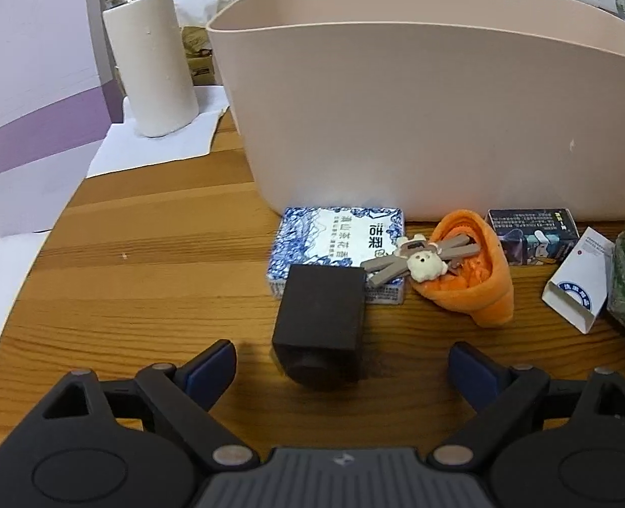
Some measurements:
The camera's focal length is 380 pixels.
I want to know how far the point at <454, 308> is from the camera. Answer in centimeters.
15.5 cm.
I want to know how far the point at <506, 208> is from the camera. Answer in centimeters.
18.5 cm.
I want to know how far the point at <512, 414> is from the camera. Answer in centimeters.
6.9 cm.
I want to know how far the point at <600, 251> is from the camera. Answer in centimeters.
16.4 cm.
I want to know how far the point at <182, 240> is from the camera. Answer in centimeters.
22.8 cm.
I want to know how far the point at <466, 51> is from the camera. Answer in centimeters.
12.3 cm.
